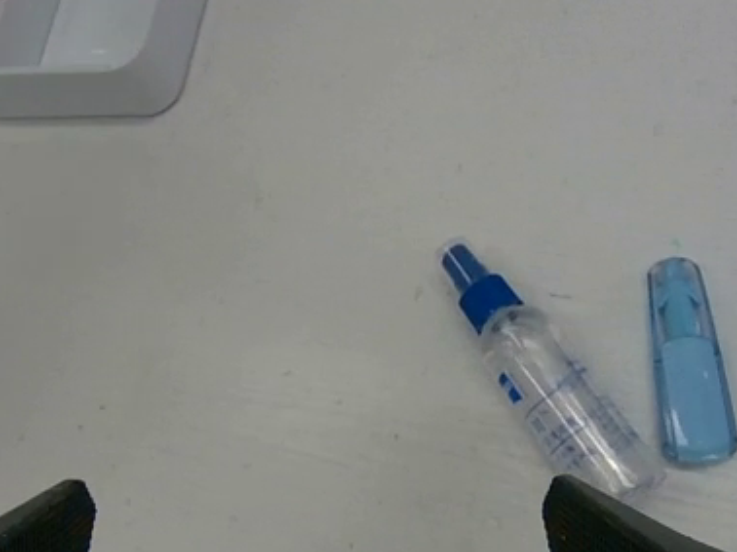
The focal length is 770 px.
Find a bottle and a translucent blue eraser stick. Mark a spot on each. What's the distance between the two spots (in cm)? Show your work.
Bottle: at (580, 432), depth: about 28.9 cm
Translucent blue eraser stick: at (693, 393), depth: about 29.4 cm
Difference across the image: about 4.8 cm
Depth difference = 29.4 - 28.9 = 0.5 cm
Straight-line distance = sqrt(difference across the image^2 + depth difference^2) = sqrt(4.8^2 + 0.5^2) = 4.8 cm
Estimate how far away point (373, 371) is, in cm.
35.2
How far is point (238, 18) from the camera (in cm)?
43.1
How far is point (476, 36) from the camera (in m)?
0.381
